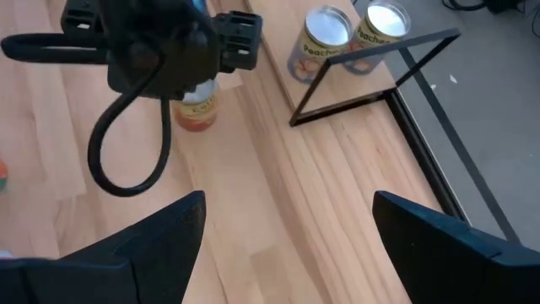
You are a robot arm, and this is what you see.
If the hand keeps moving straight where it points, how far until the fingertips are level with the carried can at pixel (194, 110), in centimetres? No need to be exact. approximately 28 cm
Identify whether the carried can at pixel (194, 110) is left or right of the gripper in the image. left
